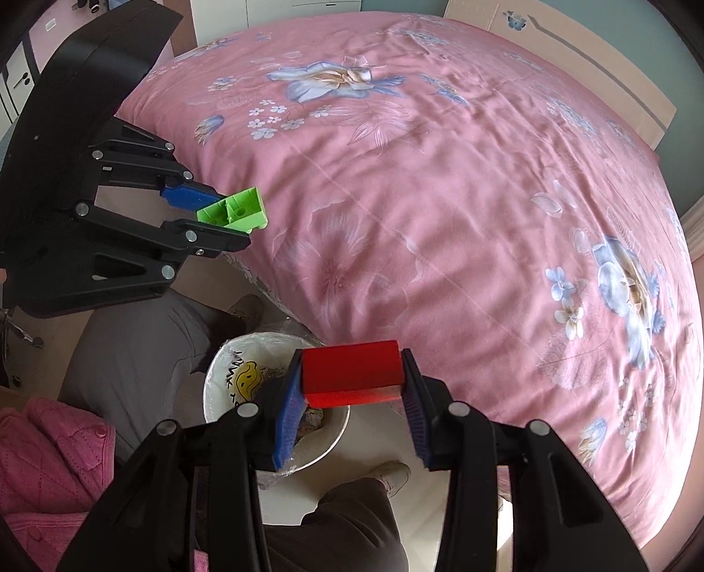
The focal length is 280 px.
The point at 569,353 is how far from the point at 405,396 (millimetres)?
225 millimetres
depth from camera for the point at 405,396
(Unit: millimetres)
103 millimetres
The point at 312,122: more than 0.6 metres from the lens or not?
no
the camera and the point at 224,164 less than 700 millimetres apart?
yes
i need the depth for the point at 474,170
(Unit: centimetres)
31.0 centimetres
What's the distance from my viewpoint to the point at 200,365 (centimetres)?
43.0 centimetres
